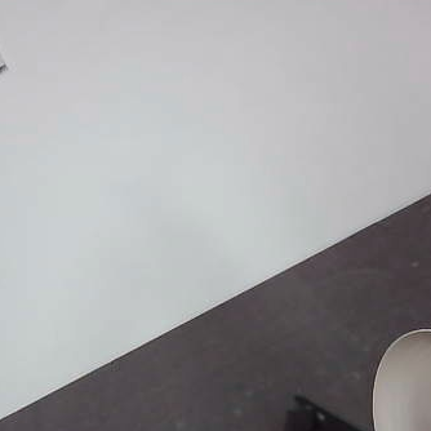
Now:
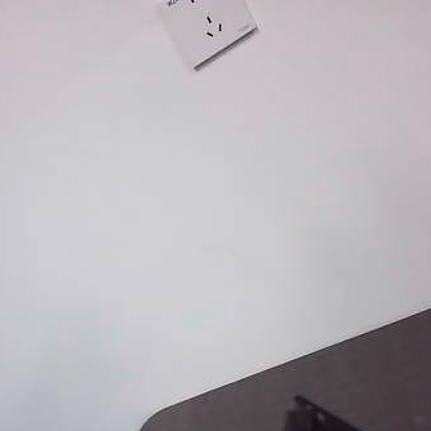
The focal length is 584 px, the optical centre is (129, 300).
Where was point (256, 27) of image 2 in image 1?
[4, 65]
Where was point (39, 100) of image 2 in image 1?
out of view
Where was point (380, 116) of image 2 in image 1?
[125, 154]
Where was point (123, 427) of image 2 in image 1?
out of view
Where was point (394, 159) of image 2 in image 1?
[141, 192]
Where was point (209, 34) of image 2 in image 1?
out of view
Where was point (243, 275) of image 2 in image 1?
[14, 305]
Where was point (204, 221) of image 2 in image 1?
out of view
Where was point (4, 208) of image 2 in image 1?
out of view
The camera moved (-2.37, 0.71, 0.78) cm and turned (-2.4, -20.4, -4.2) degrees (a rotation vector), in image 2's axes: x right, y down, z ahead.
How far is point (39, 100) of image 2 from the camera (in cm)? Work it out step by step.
In image 1: out of view, so can't triangulate
Depth by eye ≈ 79.1 cm
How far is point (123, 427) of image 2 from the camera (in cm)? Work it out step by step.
In image 1: out of view, so can't triangulate
Depth by eye ≈ 104.8 cm
